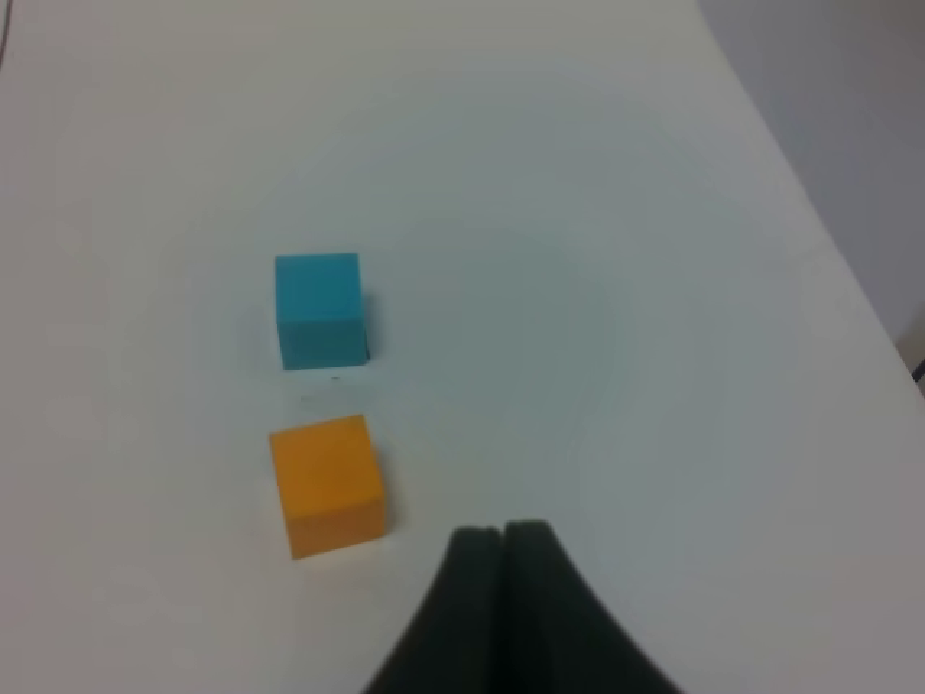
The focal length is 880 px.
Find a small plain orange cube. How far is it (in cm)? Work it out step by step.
Location: (333, 492)
Edges: (316, 423), (343, 545)
Size in the image = sqrt((343 - 316)**2 + (545 - 423)**2) = 125 px
Real size ~ 5.3 cm
Distance from the camera = focal length * real size / size in the image = 880 * 5.3 / 125 = 37.3 cm
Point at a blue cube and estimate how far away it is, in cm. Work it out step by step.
Location: (320, 295)
Edges: (317, 255), (324, 366)
Size in the image = sqrt((324 - 317)**2 + (366 - 255)**2) = 111 px
Real size ~ 5.5 cm
Distance from the camera = focal length * real size / size in the image = 880 * 5.5 / 111 = 43.6 cm
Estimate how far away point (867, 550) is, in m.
0.404
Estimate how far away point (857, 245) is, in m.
0.549
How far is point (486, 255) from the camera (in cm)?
49.9
